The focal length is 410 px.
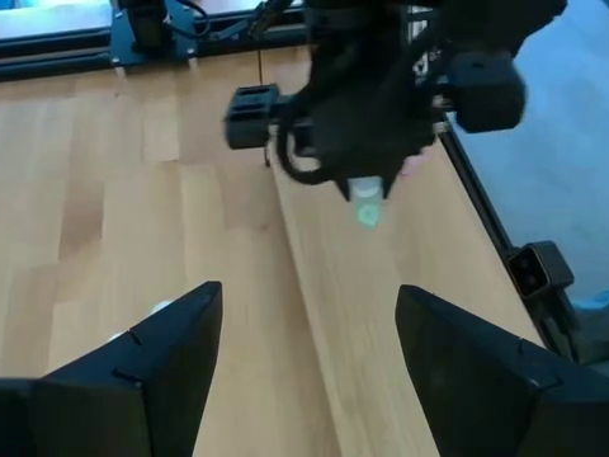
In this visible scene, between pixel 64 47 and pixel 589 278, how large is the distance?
5.166 ft

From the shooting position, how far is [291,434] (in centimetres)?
36.7

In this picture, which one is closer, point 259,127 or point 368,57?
point 368,57

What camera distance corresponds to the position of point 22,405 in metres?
0.033

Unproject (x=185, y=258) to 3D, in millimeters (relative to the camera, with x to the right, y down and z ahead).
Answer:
(-132, 33, 447)

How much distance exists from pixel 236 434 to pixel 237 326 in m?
0.099

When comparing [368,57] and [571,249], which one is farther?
[571,249]

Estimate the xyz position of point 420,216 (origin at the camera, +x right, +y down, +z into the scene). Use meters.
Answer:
(0.119, -0.013, 0.436)

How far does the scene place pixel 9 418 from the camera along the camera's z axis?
0.108ft

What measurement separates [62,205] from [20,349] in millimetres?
172

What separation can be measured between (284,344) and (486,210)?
278 millimetres

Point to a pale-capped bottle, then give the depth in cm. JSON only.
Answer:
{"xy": [368, 201], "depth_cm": 33.9}

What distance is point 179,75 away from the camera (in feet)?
1.934

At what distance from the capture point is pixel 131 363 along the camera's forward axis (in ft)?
0.201

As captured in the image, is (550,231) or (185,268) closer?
(185,268)

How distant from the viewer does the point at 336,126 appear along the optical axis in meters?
0.215

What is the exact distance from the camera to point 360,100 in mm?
216

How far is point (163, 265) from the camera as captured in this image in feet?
1.446
